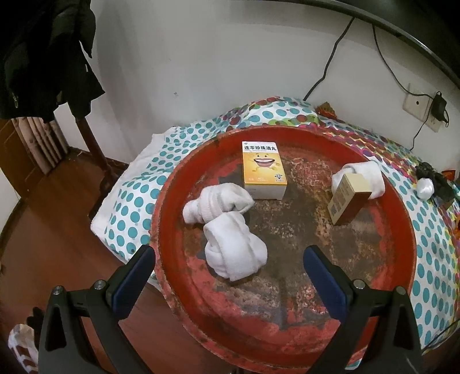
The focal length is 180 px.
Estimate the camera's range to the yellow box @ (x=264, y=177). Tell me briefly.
Along the camera's viewing axis, the yellow box @ (x=264, y=177) is 20.5 centimeters out.

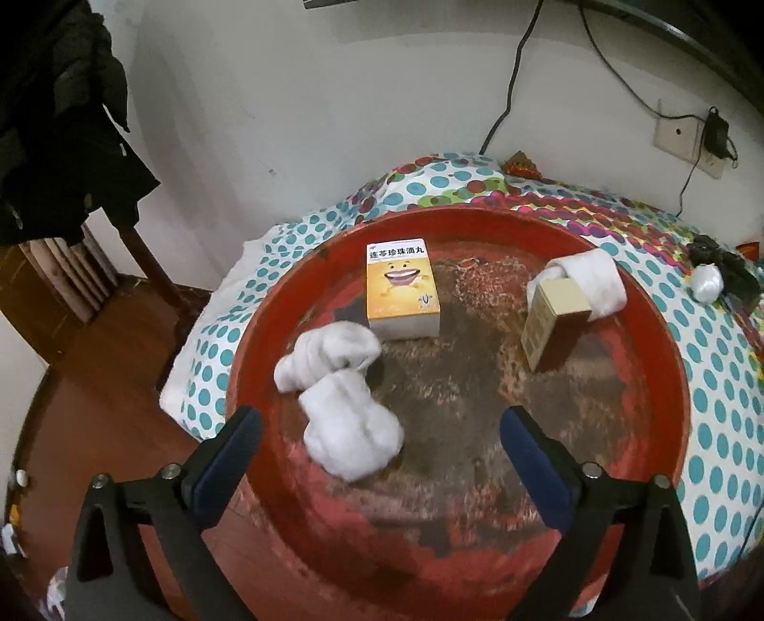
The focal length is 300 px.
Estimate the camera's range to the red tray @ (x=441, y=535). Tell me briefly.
Along the camera's viewing axis, the red tray @ (x=441, y=535) is 13.2 centimeters out.

